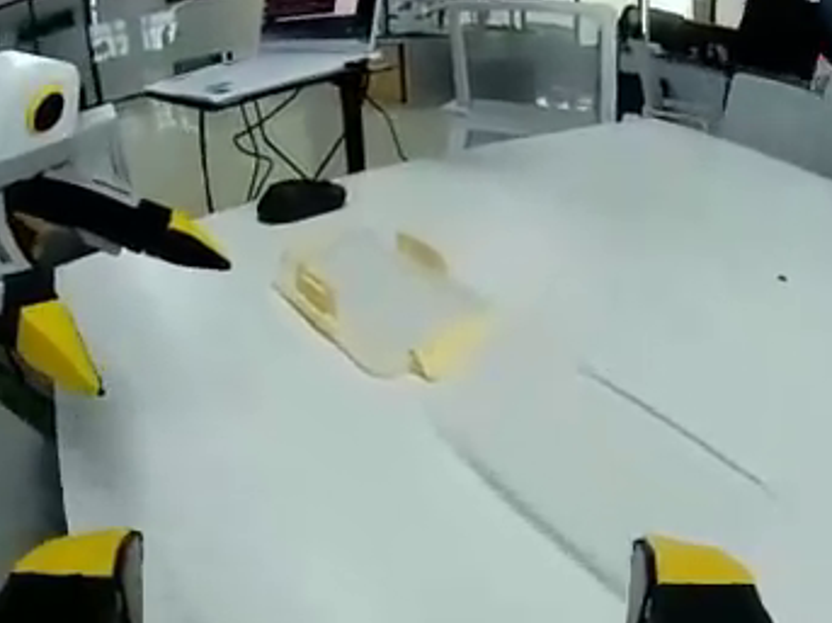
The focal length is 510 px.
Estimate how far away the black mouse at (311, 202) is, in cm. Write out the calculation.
True span ≈ 9.4 cm
Edges: (258, 202), (343, 202)
Span in pixels = 343 − 258 = 85 px
Distance from the camera = focal length × true span ÷ span in pixels = 510 × 9.4 ÷ 85 = 56.4 cm
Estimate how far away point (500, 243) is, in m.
0.46
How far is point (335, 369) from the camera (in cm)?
32.6
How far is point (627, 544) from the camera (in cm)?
19.6
